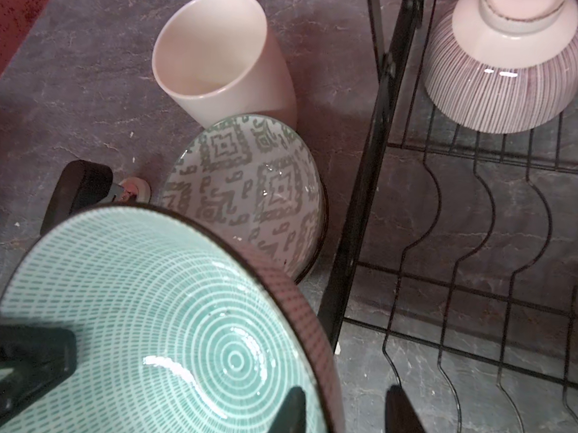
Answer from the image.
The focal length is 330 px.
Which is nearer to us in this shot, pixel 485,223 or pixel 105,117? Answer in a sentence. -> Pixel 485,223 is closer.
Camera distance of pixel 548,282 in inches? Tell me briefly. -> Looks like 7.9 in.
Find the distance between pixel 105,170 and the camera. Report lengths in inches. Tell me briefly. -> Roughly 12.1 in from the viewpoint.
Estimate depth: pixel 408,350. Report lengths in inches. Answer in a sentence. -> It's about 8.8 in away.
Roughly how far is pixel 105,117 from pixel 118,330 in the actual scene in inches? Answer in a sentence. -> That's roughly 12.7 in.
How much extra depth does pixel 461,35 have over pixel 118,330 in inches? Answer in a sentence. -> It's 2.5 in deeper.
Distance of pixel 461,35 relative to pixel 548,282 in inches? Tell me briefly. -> Just about 6.6 in.
